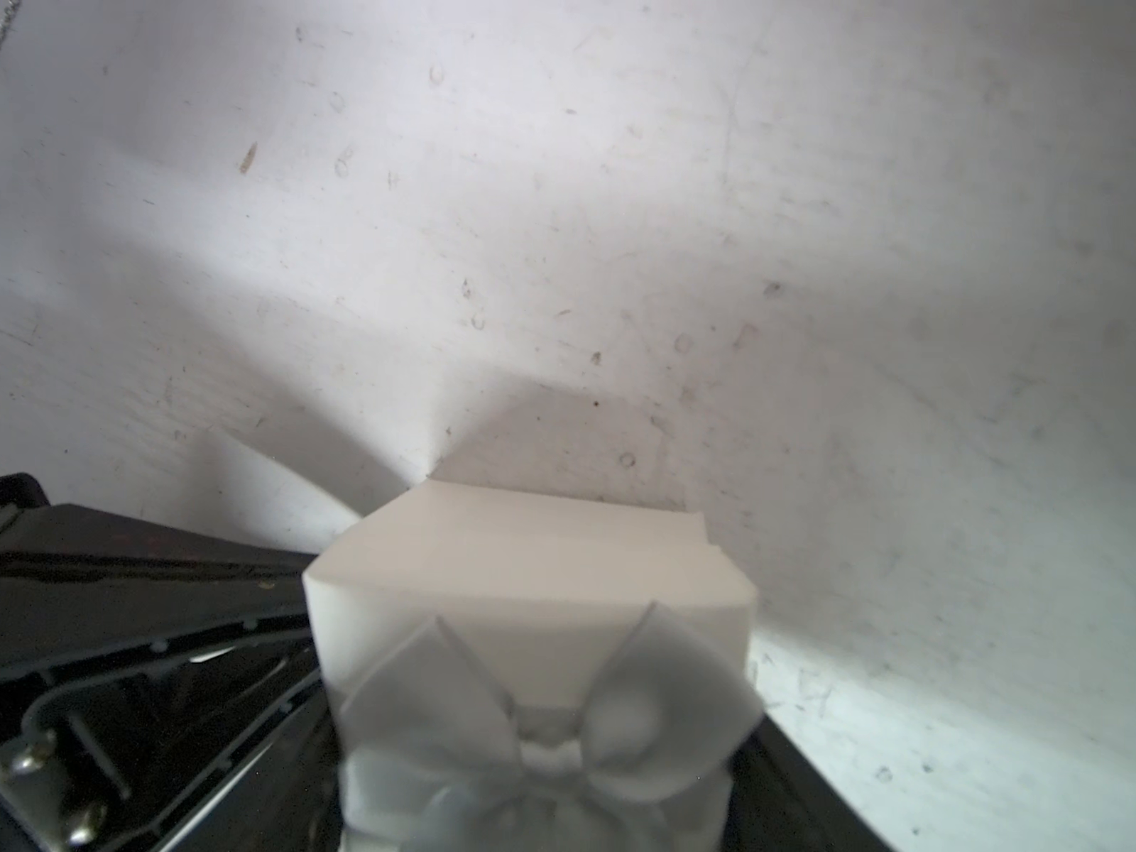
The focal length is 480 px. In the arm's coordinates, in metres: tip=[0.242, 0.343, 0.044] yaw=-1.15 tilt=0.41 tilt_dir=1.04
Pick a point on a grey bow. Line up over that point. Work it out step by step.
Grey bow: pixel (547, 708)
Spot straight below the gripper: (533, 693)
Gap right in the picture ≈ 0.007 m
Gap up in the picture ≈ 0.012 m (measured parallel to the ground, though from here the point appears below the landing spot)
Picture right, in the arm's axes = (cos(yaw), sin(yaw)) = (cos(-1.15), sin(-1.15)) = (0.408, -0.913)
Picture up, in the arm's axes = (-sin(yaw), cos(yaw)) = (0.913, 0.408)
Move = gap right × picture right + gap up × picture up = 0.007 × (0.408, -0.913) + 0.012 × (0.913, 0.408) = (0.014, -0.001) m
Target = tip + move = (0.242, 0.343) + (0.014, -0.001) = (0.256, 0.342) m
Length of the move = √(0.014² + (-0.001)²) = 0.014 m
Lined up before the move (within 0.02 m)? 0.014 < 0.02, so yes
